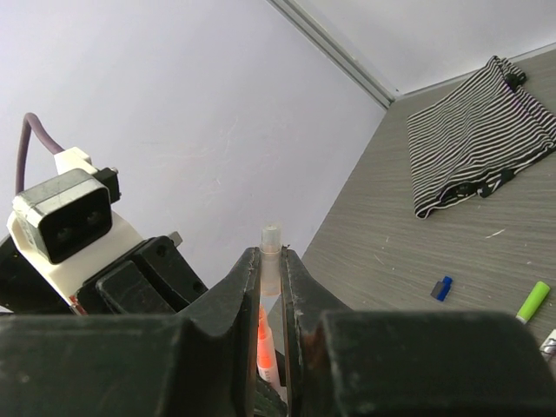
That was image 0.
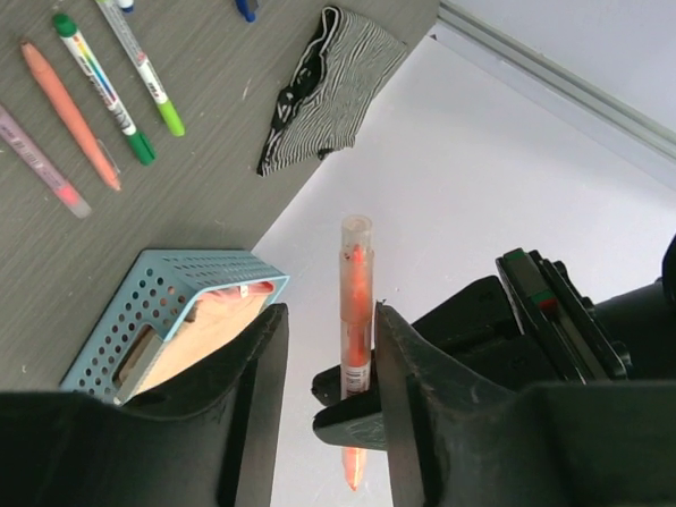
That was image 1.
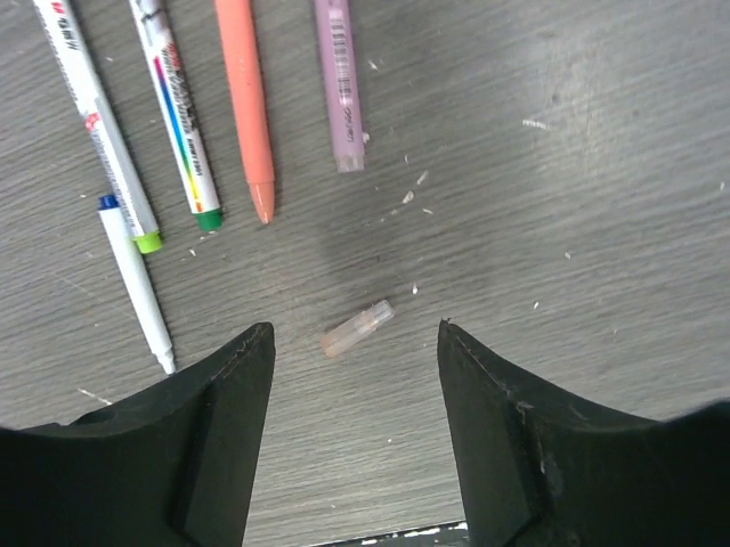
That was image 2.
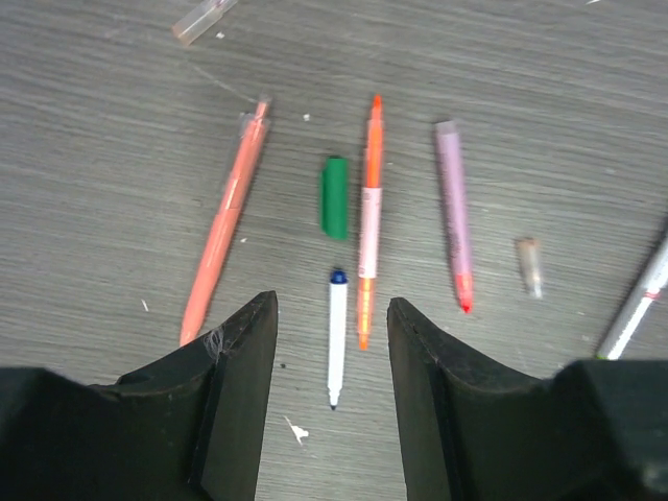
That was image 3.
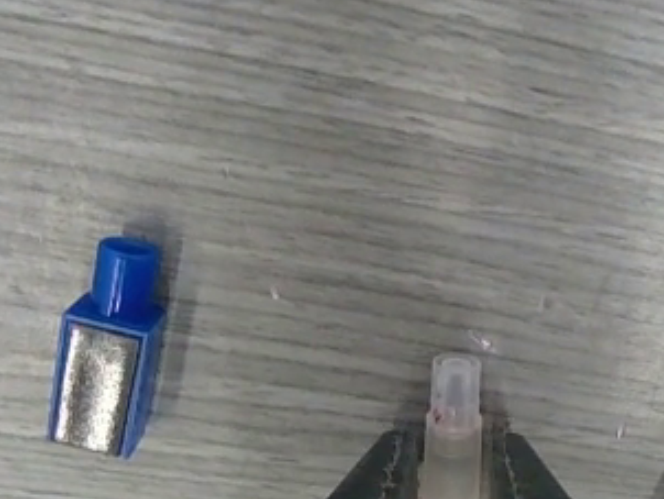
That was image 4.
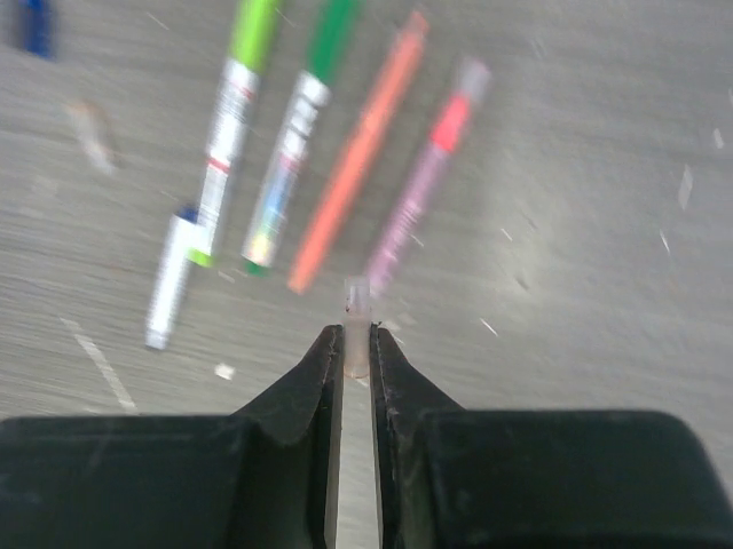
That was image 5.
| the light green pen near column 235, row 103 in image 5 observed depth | 20.9 centimetres |
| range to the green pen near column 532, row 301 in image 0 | 34.5 centimetres |
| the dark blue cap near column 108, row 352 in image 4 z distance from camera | 13.7 centimetres |
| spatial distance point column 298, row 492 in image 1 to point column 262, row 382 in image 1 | 69.9 centimetres |
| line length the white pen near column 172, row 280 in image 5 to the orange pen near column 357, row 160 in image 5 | 11.9 centimetres |
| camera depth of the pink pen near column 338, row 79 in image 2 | 15.0 centimetres |
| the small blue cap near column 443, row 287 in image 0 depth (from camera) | 44.2 centimetres |
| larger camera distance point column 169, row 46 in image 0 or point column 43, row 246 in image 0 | point column 169, row 46 in image 0 |
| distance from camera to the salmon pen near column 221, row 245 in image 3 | 21.4 centimetres |
